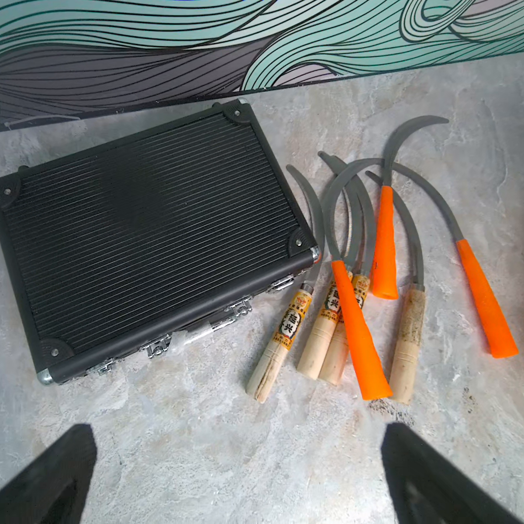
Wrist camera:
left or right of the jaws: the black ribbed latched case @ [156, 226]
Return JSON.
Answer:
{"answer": "left"}
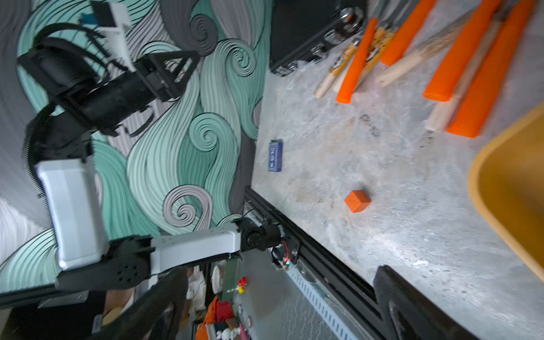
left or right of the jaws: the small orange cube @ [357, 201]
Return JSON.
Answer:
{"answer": "right"}
